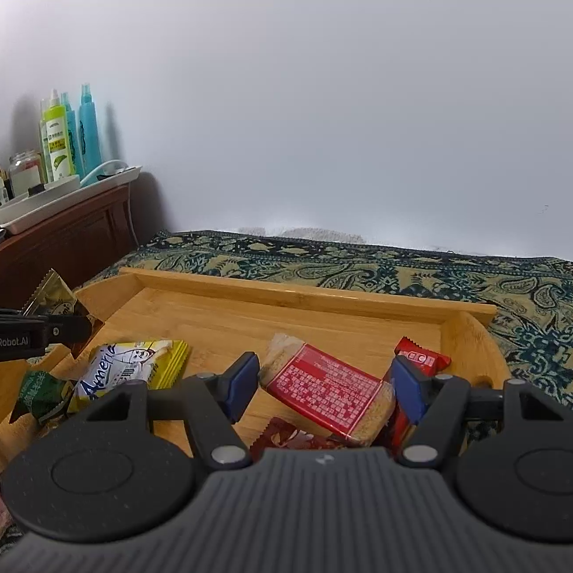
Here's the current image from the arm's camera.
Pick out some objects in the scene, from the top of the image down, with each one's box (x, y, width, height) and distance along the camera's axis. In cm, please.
- blue spray bottle: [79, 83, 23, 90]; 46.5 cm
- blue spray bottle: [60, 92, 27, 88]; 46.2 cm
- dark red candy wrapper: [375, 337, 76, 118]; 18.4 cm
- yellow snack packet: [68, 340, 122, 73]; 19.4 cm
- dark red candy wrapper: [249, 417, 96, 45]; 14.1 cm

